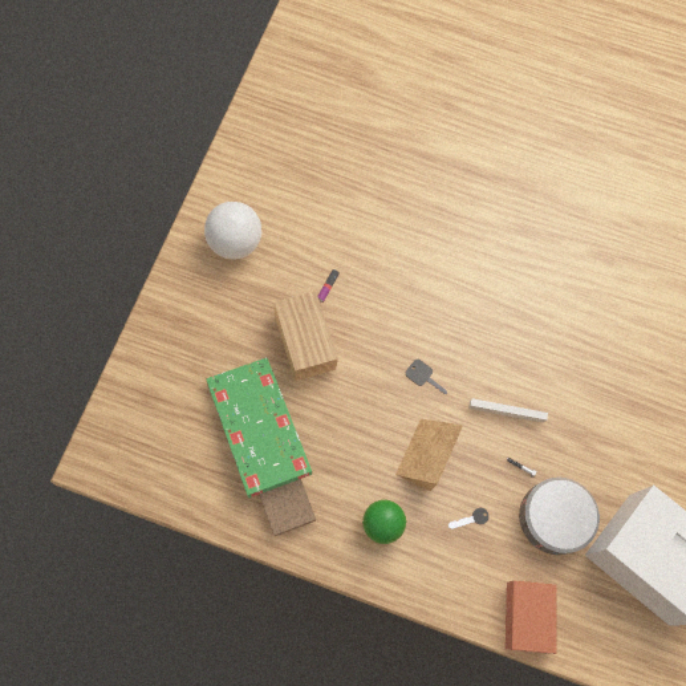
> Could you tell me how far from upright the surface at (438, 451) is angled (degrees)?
About 43 deg
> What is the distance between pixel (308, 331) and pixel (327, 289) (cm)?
About 7.8 cm
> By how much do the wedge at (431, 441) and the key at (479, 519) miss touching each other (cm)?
About 4.2 cm
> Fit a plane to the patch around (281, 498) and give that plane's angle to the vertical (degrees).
About 90 deg
